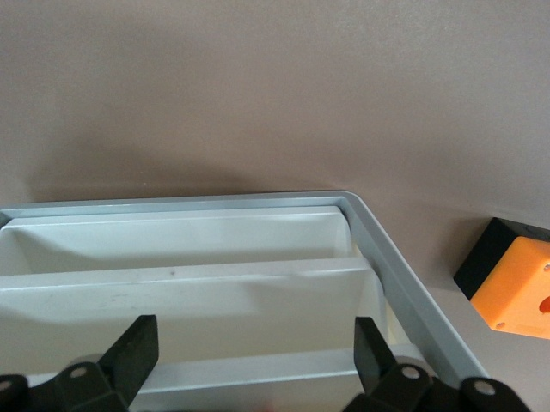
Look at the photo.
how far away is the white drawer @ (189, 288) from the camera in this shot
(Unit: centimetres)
~19.3 cm

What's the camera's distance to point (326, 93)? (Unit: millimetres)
~237 mm

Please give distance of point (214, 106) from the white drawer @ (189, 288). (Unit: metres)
~0.127 m

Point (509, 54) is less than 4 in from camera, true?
nope

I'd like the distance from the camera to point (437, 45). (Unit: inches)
~8.9 in

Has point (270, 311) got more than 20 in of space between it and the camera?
nope

